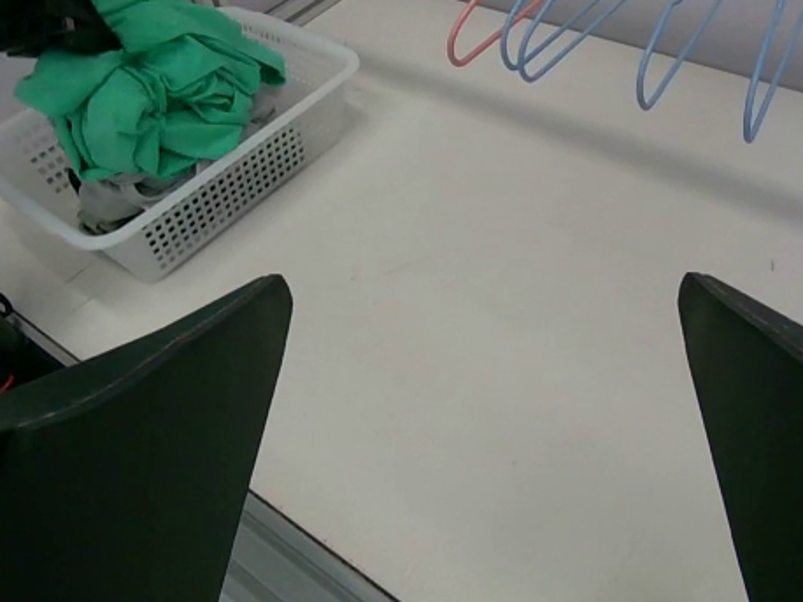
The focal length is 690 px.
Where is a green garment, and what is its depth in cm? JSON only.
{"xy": [153, 106], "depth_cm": 59.9}
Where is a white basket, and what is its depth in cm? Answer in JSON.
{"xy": [16, 158], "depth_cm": 72.5}
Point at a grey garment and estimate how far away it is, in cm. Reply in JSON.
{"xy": [118, 200], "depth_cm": 65.3}
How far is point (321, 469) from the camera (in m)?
0.536
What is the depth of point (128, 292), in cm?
67.8
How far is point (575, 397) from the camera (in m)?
0.565
